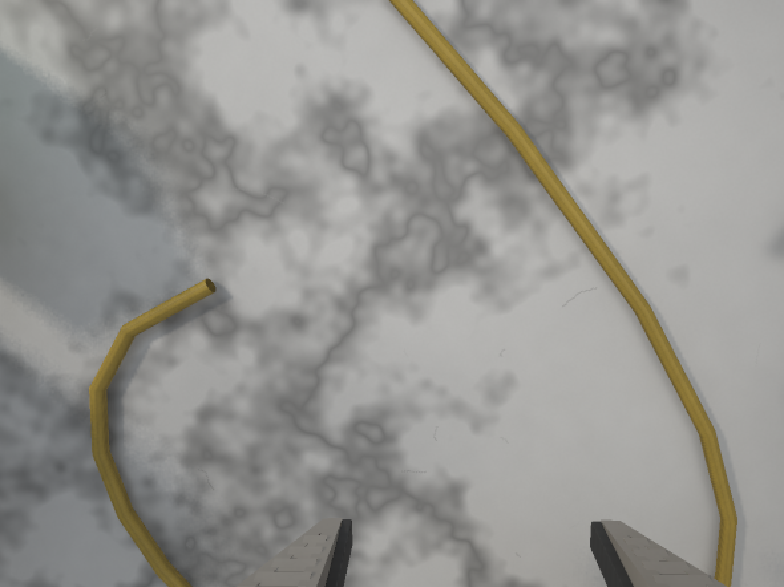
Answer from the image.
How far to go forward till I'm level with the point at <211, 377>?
6.8 centimetres.

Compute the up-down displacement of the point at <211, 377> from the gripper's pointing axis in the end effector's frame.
1.2 centimetres up in the tool frame.

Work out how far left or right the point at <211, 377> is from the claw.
8.7 centimetres to the left.

